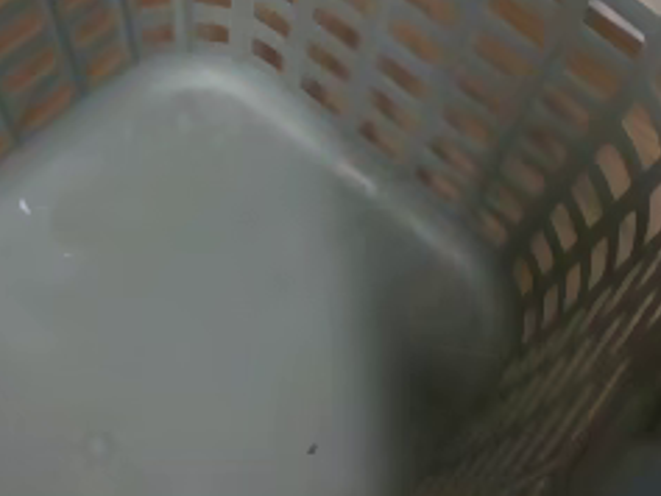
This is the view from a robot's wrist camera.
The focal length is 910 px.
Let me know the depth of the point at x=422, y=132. 43 cm
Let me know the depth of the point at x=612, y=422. 17 cm
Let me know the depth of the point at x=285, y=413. 42 cm
